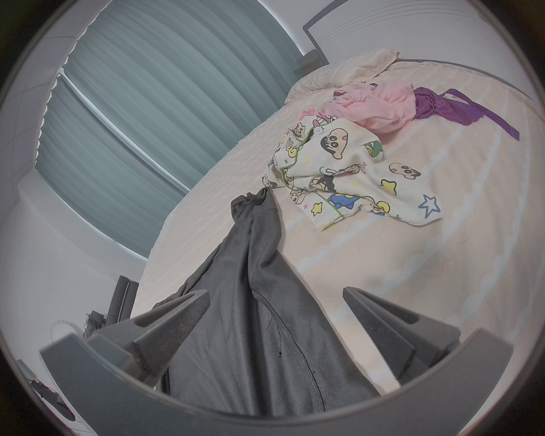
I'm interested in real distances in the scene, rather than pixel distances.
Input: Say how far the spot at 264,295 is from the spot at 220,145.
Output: ~148.2 centimeters.
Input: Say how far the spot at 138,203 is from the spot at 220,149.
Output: ~123.5 centimeters.
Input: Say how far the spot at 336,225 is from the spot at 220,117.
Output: ~145.7 centimeters.
